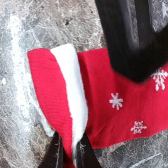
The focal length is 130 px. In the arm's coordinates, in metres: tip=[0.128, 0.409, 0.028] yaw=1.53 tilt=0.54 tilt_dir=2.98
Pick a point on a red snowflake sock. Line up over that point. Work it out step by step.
Red snowflake sock: pixel (129, 106)
Spot straight below the gripper: (69, 130)
Gap right in the picture ~ 0.046 m
Gap up in the picture ~ 0.012 m
Picture right, in the arm's axes = (cos(yaw), sin(yaw)) = (cos(1.53), sin(1.53)) = (0.041, 0.999)
Picture up, in the arm's axes = (-sin(yaw), cos(yaw)) = (-0.999, 0.041)
Move = gap right * picture right + gap up * picture up = 0.046 * (0.041, 0.999) + 0.012 * (-0.999, 0.041) = (-0.010, 0.046) m
Target = tip + move = (0.128, 0.409) + (-0.010, 0.046) = (0.118, 0.455) m
Distance to move = sqrt((-0.010)**2 + 0.046**2) = 0.047 m
Lined up already (within 0.02 m)? 0.047 >= 0.02, so no
